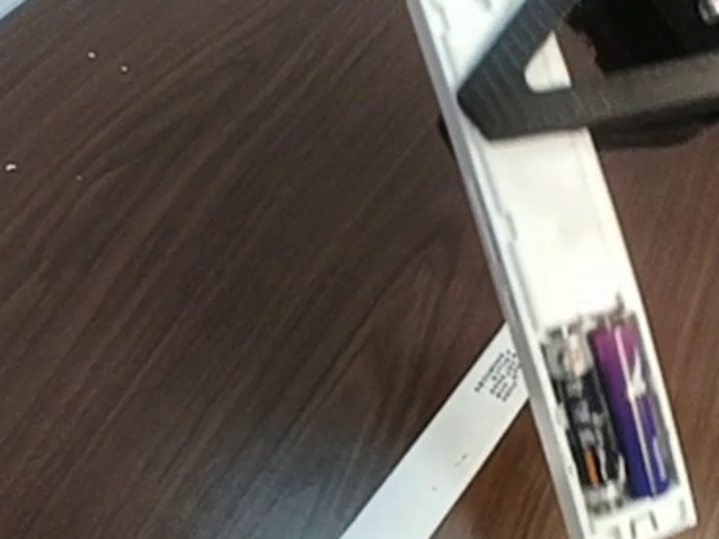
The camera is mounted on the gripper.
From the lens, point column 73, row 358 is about thirty centimetres away.
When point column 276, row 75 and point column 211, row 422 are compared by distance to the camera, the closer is point column 211, row 422.
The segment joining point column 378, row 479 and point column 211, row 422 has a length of eight centimetres.
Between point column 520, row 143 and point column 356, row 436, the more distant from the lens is point column 356, row 436.
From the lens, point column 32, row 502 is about twenty-six centimetres away.
